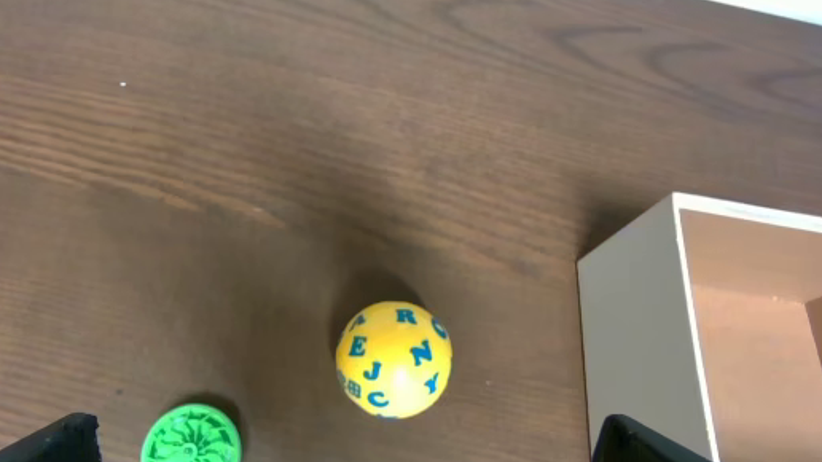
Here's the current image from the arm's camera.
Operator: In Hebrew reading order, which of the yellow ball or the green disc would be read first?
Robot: The yellow ball
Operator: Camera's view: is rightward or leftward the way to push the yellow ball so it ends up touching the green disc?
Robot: Leftward
